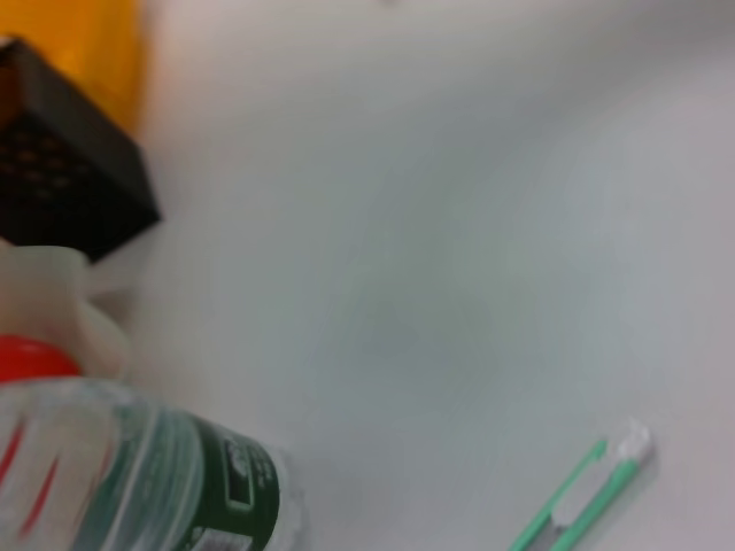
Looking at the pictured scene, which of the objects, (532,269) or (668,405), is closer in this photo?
(668,405)

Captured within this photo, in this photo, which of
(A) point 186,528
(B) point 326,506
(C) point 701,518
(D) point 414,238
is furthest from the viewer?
(D) point 414,238

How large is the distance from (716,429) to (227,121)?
1.072 feet

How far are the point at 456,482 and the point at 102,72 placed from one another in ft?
1.08

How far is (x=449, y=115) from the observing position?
37.4 centimetres

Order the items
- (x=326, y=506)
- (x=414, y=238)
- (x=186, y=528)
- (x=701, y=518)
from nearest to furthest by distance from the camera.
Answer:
(x=186, y=528) < (x=701, y=518) < (x=326, y=506) < (x=414, y=238)

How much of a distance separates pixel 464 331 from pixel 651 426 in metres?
0.09

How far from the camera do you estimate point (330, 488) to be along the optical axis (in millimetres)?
309

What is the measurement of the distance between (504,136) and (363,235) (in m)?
0.09

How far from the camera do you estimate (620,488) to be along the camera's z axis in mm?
261

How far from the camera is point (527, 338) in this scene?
302 mm

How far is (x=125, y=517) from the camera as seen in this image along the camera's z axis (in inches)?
7.89

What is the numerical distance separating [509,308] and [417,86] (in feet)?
0.49

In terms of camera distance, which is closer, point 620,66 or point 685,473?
point 685,473

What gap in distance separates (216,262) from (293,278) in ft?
0.18

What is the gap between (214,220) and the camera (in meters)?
0.41

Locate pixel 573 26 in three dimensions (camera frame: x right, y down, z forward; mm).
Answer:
(110, -130, 365)

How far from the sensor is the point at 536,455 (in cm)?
28.0

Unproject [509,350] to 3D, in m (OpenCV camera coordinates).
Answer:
(0.065, 0.031, 0.304)

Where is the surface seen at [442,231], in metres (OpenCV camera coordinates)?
(0.041, -0.023, 0.344)

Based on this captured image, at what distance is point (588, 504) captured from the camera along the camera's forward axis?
26.0 cm

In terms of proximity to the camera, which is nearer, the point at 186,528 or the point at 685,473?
the point at 186,528

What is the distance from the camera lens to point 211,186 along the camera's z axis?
42.7cm
